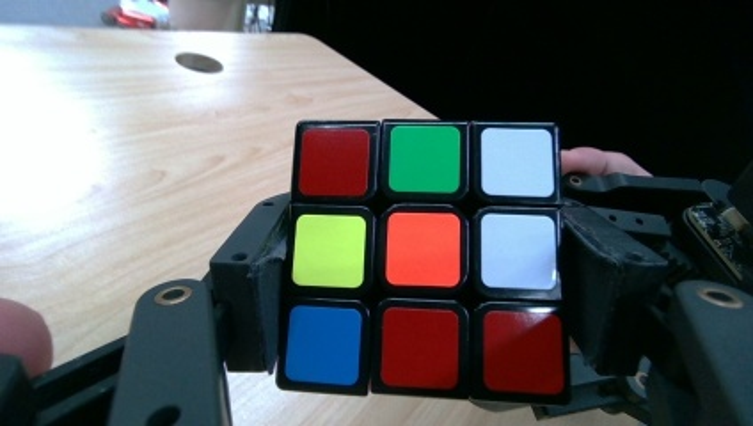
| the colour cube at (421,291) real width | 5.9 centimetres |
